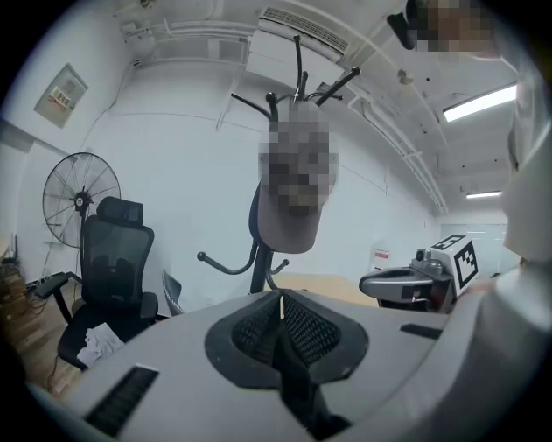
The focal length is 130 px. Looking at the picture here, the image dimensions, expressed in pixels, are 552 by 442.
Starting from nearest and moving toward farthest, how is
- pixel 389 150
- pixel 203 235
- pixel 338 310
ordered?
pixel 338 310, pixel 203 235, pixel 389 150

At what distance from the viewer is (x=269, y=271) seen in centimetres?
27.2

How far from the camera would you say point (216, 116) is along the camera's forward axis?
1.137 m

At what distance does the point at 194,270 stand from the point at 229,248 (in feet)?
1.308

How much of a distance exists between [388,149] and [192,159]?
322.0 cm

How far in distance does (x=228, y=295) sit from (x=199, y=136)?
1.613 m

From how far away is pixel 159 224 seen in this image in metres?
0.992

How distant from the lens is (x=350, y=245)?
1597 millimetres

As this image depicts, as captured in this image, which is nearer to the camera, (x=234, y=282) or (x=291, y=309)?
(x=291, y=309)

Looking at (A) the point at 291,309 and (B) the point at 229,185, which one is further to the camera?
(B) the point at 229,185

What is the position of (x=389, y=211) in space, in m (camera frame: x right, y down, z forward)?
(1.983, -0.173, 1.874)

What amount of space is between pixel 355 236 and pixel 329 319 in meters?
1.892

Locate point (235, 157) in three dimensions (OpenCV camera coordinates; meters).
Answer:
(-0.397, -0.621, 1.201)

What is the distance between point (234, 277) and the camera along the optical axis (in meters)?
1.182

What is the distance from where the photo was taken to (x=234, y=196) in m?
1.199

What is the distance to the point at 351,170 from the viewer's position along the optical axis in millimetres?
1613

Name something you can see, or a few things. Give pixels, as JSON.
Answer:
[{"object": "dark strap", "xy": [292, 382]}]

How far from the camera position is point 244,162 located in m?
1.225
